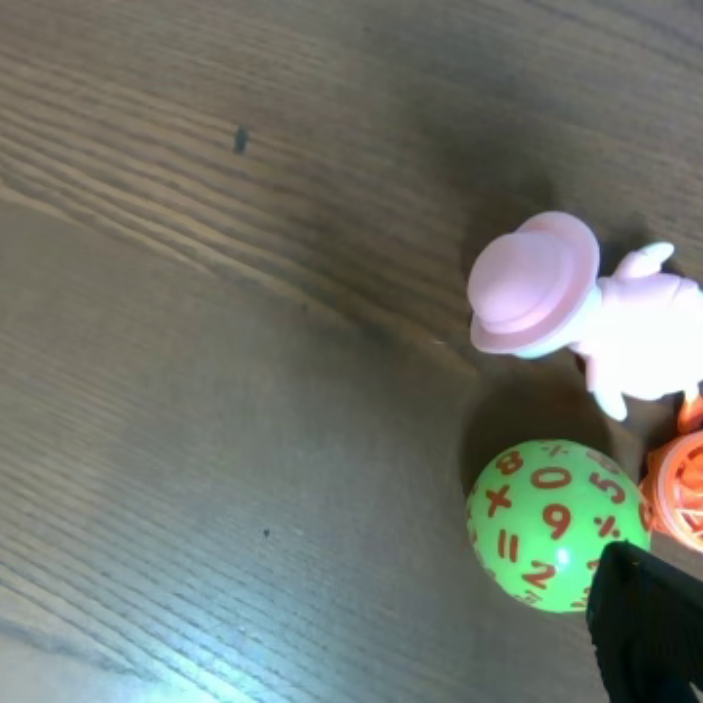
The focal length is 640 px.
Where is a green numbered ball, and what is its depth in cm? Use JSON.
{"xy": [553, 498], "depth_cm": 22.6}
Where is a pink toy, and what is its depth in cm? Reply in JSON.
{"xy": [645, 325], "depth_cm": 25.8}
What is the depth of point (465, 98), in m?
0.326
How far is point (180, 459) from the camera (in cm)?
30.1
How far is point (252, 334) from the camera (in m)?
0.310
